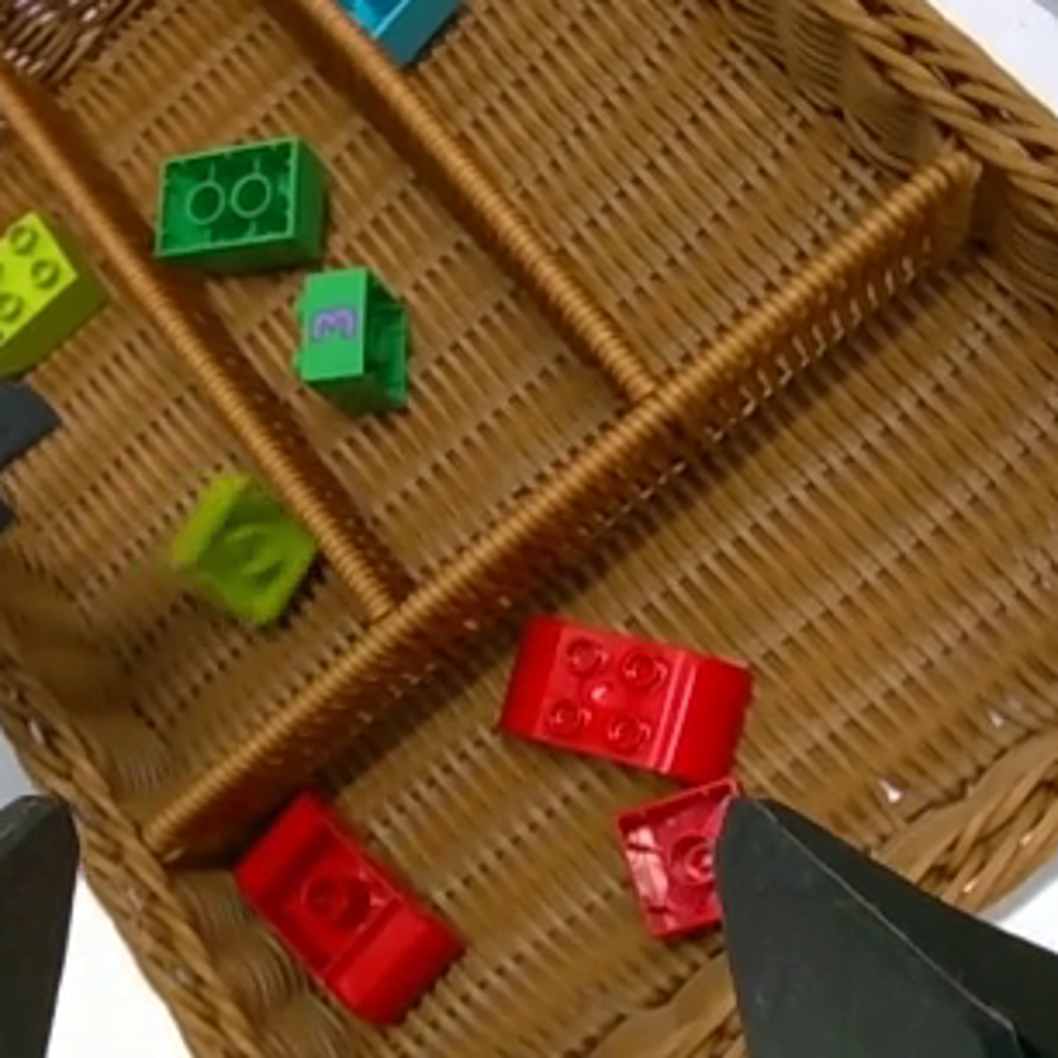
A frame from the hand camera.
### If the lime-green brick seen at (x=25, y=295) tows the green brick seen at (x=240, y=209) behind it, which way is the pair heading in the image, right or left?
left

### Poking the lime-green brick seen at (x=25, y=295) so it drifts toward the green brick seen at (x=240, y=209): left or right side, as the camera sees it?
left

